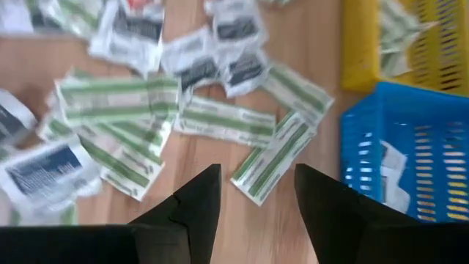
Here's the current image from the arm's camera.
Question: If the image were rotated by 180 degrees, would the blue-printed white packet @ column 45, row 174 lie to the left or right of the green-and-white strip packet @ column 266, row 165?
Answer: right

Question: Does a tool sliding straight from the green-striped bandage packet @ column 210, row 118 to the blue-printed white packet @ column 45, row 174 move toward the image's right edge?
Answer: no

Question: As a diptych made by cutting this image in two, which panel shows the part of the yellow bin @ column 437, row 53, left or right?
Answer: right

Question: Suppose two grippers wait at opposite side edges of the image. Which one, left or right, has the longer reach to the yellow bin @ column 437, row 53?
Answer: left

